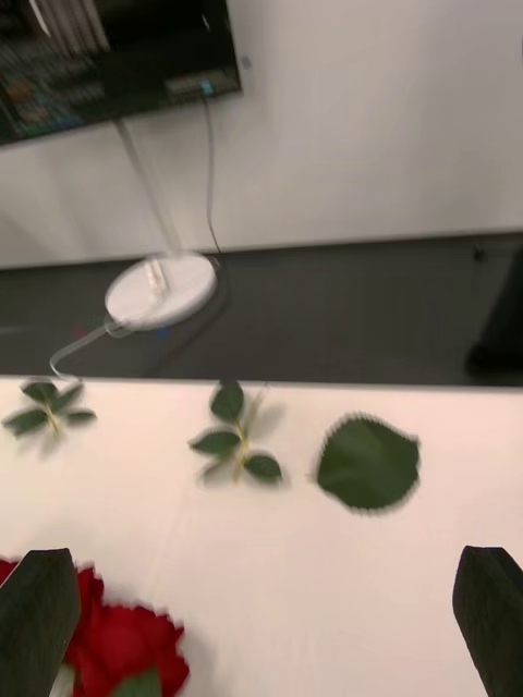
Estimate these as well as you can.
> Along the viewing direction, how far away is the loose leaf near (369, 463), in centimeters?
39.1 centimeters
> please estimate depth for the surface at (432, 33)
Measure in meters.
1.375 meters
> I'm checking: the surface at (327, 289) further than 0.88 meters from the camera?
yep
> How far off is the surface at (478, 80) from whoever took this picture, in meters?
1.441 meters
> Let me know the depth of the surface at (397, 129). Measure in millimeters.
1602 millimeters
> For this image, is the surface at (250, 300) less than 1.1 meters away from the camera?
nope
